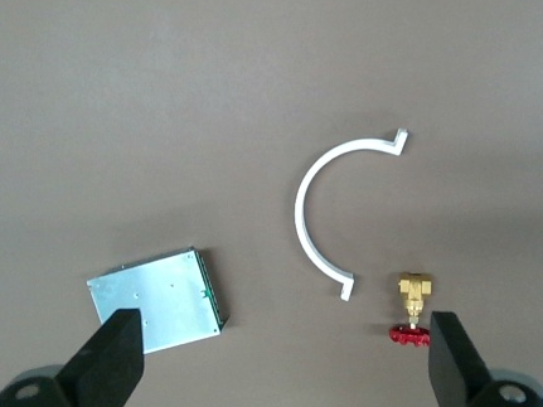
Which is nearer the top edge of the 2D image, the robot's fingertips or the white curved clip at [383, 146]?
the white curved clip at [383, 146]
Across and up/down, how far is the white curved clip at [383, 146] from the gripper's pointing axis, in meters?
0.081 m right, then 0.037 m up
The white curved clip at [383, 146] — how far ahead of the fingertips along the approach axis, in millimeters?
363 mm
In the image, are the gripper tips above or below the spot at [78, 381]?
above
